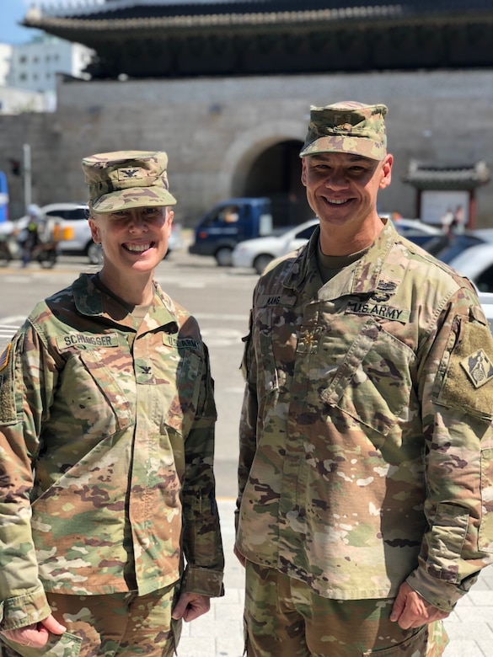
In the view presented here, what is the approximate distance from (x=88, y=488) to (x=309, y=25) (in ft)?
90.6

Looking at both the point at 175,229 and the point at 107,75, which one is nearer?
the point at 175,229

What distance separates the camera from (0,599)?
227cm

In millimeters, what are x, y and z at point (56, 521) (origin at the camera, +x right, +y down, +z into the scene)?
(-541, 551, 2361)

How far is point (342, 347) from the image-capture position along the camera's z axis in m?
2.41

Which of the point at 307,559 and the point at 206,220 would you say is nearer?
the point at 307,559

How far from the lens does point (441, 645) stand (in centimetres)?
258

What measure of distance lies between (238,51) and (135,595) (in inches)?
1182

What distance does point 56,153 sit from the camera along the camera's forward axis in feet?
105

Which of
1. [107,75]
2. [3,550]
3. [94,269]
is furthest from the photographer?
[107,75]

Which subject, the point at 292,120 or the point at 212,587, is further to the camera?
the point at 292,120

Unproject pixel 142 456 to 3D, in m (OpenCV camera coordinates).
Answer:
(-0.31, 0.38, 2.43)

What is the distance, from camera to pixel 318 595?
2.41 m

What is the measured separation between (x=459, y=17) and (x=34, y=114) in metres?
16.2

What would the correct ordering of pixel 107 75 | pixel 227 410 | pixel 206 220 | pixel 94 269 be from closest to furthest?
pixel 94 269, pixel 227 410, pixel 206 220, pixel 107 75

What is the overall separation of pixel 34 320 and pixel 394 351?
1.03 meters

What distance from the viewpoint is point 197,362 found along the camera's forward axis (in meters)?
2.60

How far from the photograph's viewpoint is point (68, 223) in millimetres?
21281

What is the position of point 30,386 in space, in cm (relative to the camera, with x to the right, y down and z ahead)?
(-60, 16, 231)

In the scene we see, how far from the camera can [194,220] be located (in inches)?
1206

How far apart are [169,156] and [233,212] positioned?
9.17 metres

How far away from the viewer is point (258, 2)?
29.8 m

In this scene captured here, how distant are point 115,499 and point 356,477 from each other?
0.70m
